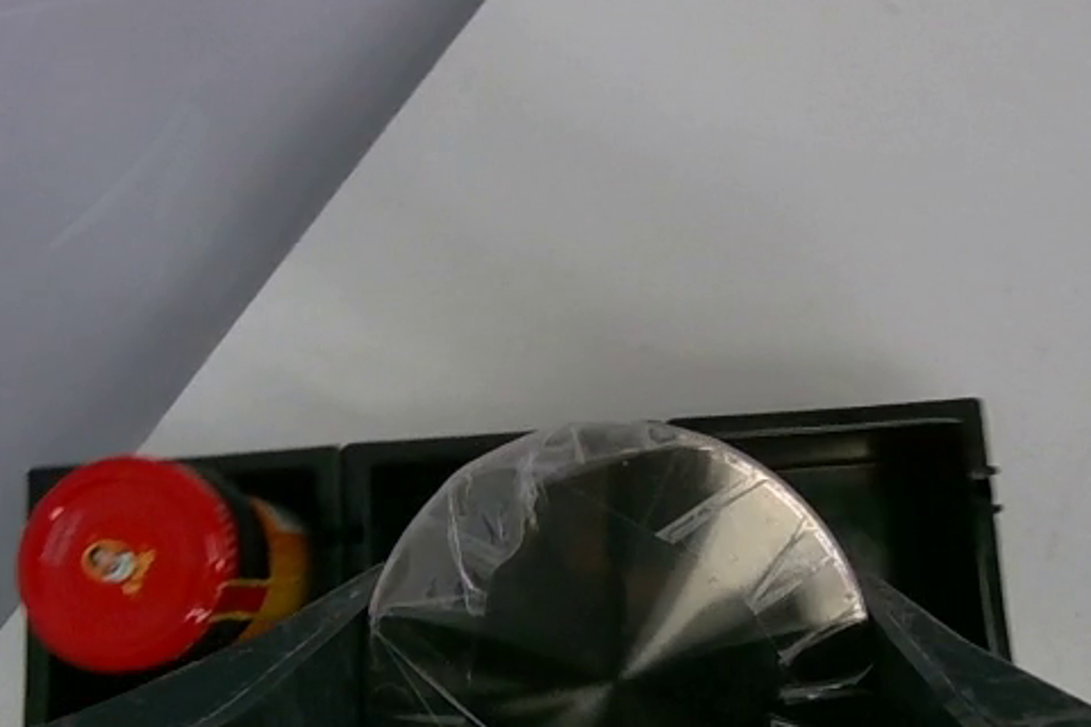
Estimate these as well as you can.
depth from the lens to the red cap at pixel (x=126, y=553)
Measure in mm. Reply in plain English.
In this image, the depth of the red cap at pixel (x=126, y=553) is roughly 267 millimetres.
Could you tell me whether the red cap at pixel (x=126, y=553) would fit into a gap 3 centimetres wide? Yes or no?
no
